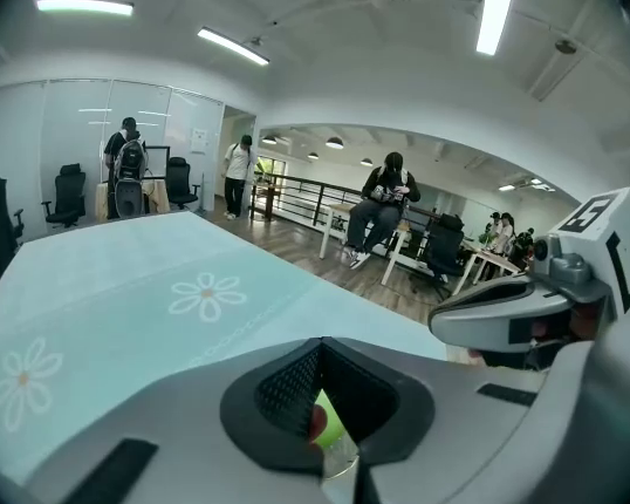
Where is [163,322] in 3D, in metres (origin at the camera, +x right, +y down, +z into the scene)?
(-0.254, 0.118, 0.230)

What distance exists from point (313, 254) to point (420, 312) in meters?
1.513

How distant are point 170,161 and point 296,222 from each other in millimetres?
2613

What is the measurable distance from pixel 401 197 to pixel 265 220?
2.634 metres

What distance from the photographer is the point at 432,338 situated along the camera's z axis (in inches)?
12.79

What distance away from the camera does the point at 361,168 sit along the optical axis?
418.3cm

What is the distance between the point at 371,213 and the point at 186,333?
185.7cm

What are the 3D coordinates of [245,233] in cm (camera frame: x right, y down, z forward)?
(-110.7, -29.2, 269.6)

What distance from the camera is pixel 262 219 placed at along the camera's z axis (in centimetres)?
358.6

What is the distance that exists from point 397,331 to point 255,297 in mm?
310

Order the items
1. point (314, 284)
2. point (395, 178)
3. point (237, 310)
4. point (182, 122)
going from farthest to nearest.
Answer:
point (182, 122), point (395, 178), point (314, 284), point (237, 310)

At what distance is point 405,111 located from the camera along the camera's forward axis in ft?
6.945

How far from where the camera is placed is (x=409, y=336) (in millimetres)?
322

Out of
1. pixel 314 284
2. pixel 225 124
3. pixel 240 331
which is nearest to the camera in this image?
pixel 240 331

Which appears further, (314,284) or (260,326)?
(314,284)

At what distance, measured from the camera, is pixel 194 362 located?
0.193 meters

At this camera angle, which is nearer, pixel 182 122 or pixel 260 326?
pixel 260 326

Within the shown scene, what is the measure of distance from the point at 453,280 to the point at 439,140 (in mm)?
2266

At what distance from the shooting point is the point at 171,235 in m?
0.524

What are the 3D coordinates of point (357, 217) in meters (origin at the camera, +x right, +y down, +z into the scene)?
(0.455, -0.369, 1.834)

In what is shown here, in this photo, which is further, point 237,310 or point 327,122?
point 327,122

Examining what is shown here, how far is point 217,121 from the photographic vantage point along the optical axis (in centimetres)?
274.9

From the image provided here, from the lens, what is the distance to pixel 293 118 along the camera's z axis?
10.268 feet
